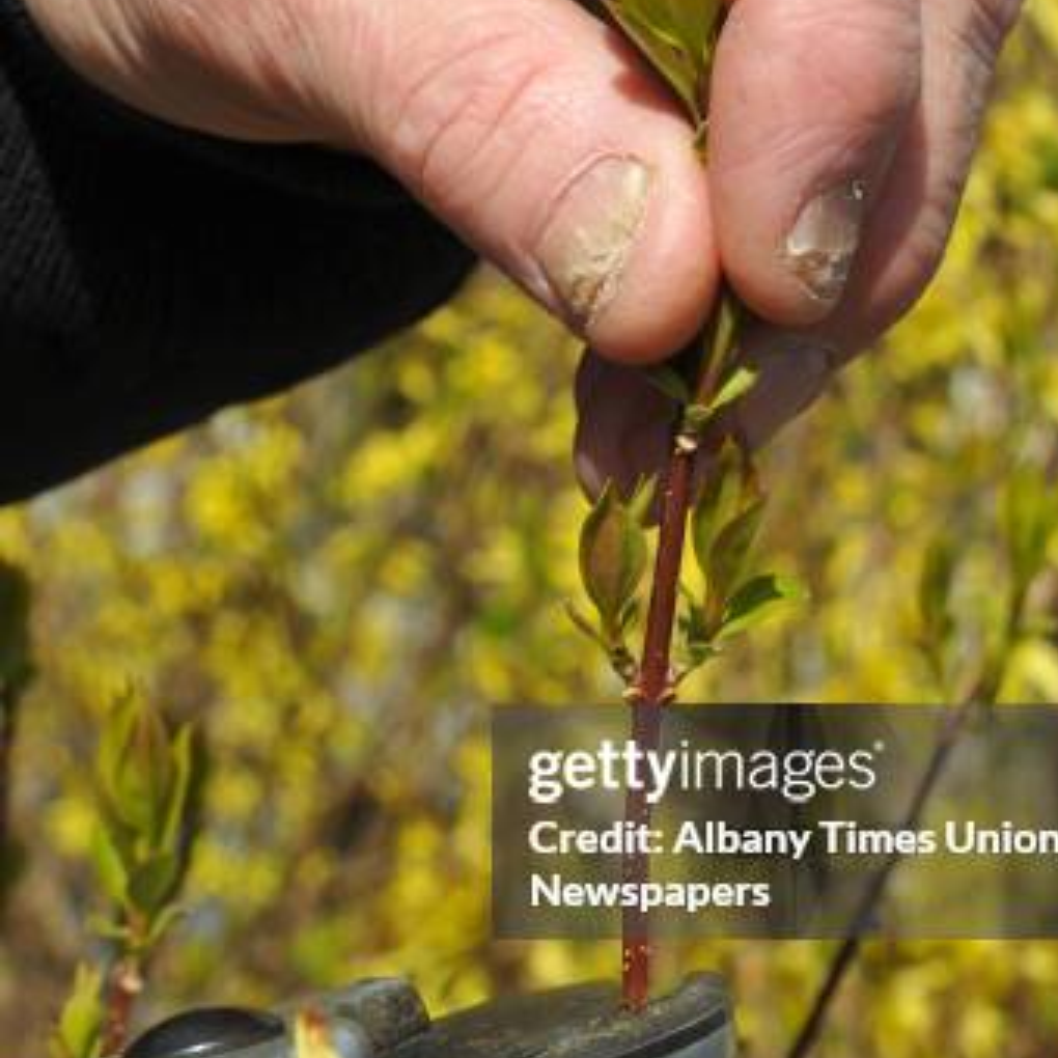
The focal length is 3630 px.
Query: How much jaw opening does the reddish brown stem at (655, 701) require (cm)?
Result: around 0.4 cm
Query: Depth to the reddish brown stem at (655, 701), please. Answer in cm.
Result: around 41.2 cm
